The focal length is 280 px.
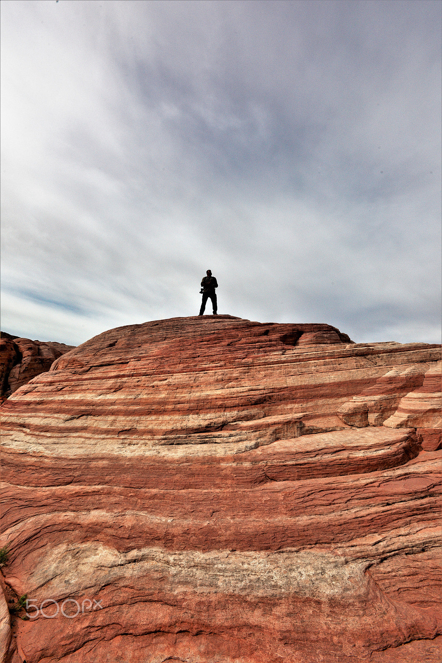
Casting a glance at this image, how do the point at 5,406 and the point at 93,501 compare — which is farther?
the point at 5,406

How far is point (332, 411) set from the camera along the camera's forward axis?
12.9 m

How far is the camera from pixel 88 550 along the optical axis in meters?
9.46

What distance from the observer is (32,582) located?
895 cm

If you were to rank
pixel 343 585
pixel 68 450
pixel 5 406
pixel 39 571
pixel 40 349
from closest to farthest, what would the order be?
pixel 343 585 → pixel 39 571 → pixel 68 450 → pixel 5 406 → pixel 40 349

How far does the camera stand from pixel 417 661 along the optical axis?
6277 mm

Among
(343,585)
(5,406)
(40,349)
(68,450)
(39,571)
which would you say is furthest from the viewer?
(40,349)

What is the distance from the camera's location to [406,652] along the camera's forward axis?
646 centimetres

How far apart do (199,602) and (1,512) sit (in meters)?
9.66

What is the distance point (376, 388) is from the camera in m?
13.1

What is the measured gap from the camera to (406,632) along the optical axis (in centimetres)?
677

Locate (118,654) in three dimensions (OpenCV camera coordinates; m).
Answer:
(-2.53, 7.95, 6.95)

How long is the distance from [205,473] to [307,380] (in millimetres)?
6335

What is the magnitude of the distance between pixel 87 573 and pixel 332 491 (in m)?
8.40

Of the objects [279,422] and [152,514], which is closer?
[152,514]

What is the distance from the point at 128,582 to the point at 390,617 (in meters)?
7.14

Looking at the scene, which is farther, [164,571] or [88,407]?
[88,407]

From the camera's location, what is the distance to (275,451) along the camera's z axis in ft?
36.9

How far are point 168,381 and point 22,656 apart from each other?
9951 mm

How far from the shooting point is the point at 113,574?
8625 millimetres

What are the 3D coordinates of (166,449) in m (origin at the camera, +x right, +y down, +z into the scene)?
(-2.40, 5.19, 12.41)

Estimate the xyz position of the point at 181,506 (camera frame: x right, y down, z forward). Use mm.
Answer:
(-1434, 6263, 10102)

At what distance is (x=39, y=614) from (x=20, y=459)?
767 cm
